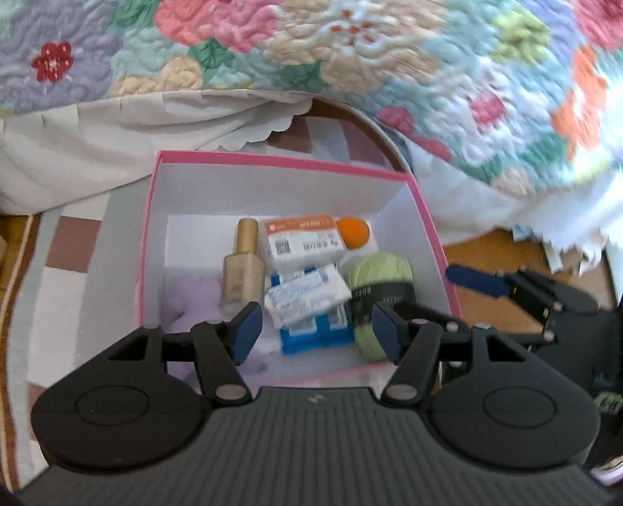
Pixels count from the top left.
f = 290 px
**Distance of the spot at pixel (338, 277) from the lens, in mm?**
307 mm

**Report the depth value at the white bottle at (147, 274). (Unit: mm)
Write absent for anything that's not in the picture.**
absent

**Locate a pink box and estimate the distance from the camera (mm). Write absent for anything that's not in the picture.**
(272, 160), 270 mm

